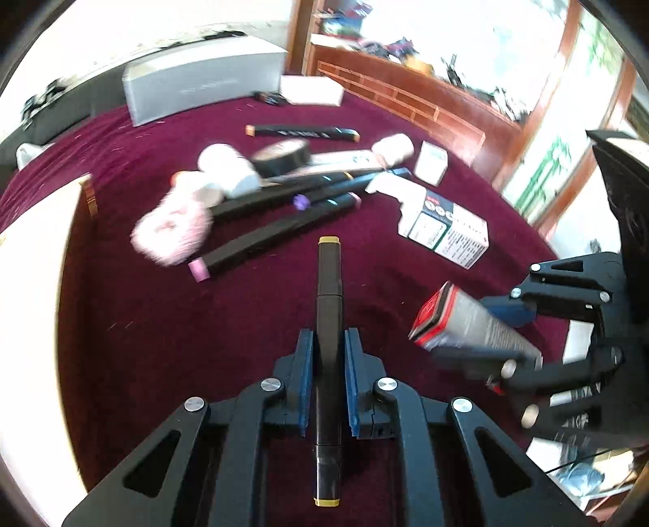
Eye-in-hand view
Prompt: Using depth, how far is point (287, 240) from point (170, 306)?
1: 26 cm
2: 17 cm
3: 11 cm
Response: 3

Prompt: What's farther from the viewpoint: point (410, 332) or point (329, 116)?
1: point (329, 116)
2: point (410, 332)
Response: 1

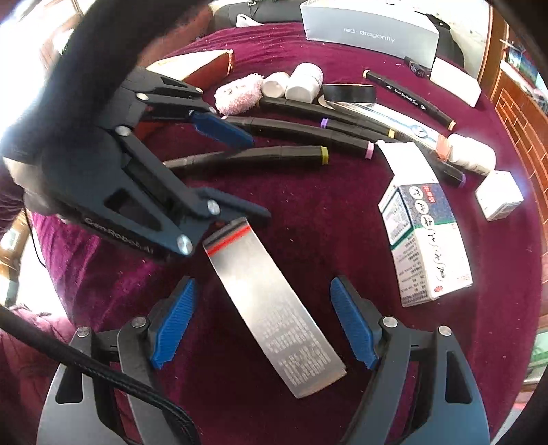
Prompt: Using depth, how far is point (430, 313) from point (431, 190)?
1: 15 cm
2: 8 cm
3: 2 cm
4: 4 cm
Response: 2

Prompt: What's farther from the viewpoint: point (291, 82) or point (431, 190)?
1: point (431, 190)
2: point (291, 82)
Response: 2

